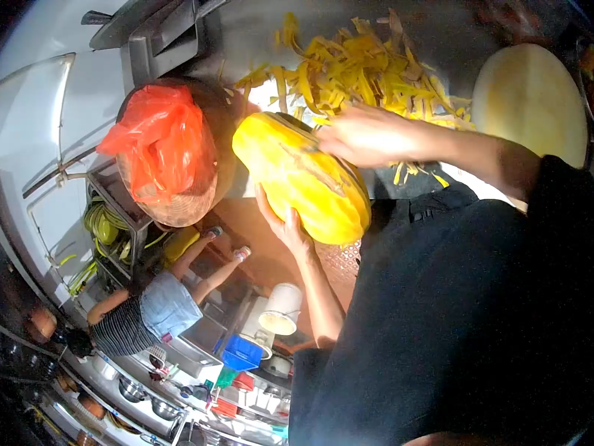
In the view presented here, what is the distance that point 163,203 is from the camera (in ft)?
1.91

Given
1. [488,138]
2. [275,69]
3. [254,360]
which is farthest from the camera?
[254,360]

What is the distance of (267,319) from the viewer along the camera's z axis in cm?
194.5

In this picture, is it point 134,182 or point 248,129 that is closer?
point 248,129

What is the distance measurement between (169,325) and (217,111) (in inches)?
46.90

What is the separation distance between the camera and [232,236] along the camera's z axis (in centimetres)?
191.0

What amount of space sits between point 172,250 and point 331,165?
1844 millimetres

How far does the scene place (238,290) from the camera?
6.638 feet

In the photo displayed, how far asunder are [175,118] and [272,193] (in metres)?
0.22

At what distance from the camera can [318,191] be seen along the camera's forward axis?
371mm

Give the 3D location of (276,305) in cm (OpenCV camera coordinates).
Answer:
(-17.1, 68.0, 179.2)

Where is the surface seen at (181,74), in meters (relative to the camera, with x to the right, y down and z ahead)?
(-0.287, -0.362, 0.419)

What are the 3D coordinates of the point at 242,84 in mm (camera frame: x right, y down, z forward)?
(-126, -315, 441)

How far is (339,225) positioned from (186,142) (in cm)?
31.3

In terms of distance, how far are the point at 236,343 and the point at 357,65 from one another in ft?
6.45

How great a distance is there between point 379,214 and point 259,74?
1.399 ft

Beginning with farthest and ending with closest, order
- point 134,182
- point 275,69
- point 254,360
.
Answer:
point 254,360
point 134,182
point 275,69

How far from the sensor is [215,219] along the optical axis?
1.93 m

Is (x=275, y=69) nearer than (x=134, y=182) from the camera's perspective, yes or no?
Yes

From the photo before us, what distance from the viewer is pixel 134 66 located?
1.410ft

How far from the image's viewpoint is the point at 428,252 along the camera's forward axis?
0.42m

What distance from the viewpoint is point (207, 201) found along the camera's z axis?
52.3cm
